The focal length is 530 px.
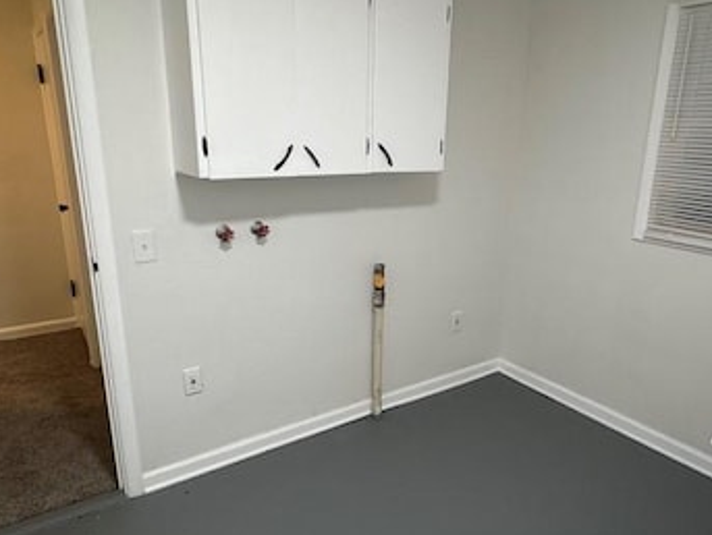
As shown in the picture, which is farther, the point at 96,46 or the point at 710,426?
the point at 710,426

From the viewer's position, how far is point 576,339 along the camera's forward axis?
279cm

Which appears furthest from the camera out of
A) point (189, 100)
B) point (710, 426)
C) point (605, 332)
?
point (605, 332)

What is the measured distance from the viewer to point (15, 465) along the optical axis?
2.44 m

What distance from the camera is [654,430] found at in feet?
8.06

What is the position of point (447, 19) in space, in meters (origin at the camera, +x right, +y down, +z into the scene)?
(0.40, -1.04, 2.23)

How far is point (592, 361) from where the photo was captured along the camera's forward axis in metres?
2.72

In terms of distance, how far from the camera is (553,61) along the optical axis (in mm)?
2714

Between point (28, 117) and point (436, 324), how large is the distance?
2.98 metres

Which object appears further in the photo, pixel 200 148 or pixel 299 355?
pixel 299 355

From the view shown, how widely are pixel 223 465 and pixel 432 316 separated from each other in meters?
1.32

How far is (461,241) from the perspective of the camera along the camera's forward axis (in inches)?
116

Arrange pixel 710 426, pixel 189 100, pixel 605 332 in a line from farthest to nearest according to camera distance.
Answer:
1. pixel 605 332
2. pixel 710 426
3. pixel 189 100

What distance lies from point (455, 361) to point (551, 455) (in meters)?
0.84

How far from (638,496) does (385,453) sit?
1.13 metres

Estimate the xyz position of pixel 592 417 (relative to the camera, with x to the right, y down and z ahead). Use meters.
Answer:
(1.29, 0.82, 2.72)

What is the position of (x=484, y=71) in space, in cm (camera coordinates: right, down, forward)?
(69, -102, 273)

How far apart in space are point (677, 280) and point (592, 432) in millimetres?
888

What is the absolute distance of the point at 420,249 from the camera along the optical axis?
2.79 meters

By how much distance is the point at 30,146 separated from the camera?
3.70 meters

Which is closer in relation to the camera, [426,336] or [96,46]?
[96,46]

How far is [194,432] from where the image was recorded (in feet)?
7.62

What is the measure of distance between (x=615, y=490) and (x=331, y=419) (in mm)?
1371
